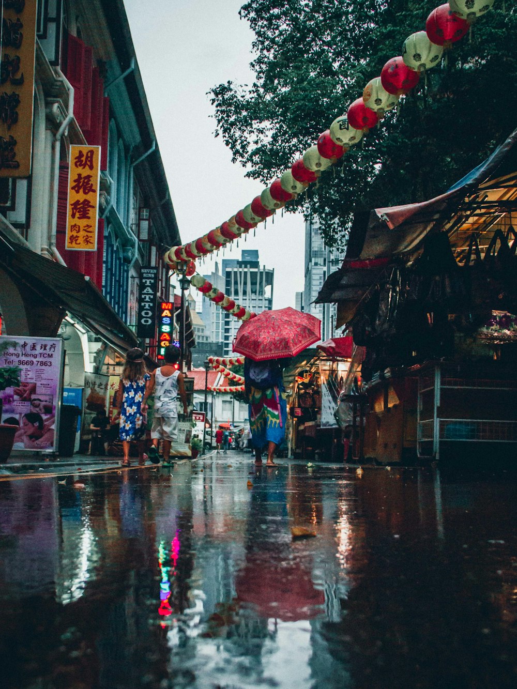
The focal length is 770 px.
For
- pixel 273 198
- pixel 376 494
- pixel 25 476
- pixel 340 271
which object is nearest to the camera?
pixel 376 494

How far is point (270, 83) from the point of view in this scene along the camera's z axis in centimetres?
2250

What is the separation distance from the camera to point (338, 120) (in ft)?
37.9

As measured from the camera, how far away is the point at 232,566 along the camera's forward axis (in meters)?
2.40

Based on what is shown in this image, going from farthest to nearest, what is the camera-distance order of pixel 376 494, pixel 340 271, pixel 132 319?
pixel 132 319 > pixel 340 271 > pixel 376 494

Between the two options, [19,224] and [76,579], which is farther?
[19,224]

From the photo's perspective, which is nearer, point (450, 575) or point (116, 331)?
point (450, 575)

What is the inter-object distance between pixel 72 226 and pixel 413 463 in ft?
29.1

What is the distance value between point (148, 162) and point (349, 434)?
16.1m

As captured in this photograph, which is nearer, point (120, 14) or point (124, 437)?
point (124, 437)

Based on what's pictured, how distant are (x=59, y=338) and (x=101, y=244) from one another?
10.8 m

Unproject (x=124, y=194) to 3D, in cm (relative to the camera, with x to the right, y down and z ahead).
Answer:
(-474, -531, 2733)

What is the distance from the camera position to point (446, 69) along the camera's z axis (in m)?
15.6

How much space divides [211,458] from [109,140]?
10.7m

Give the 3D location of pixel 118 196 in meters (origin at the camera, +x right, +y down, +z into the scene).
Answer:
(-4.77, -5.05, 26.33)

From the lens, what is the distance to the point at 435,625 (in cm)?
163

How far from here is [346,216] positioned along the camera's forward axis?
2164 cm

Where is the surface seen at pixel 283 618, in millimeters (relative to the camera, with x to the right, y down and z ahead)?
(54, 586, 1655)

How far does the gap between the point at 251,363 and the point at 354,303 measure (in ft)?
7.25

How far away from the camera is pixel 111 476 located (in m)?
8.02

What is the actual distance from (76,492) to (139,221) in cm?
2619

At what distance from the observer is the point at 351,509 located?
4430 millimetres

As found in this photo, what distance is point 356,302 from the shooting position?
1311 cm
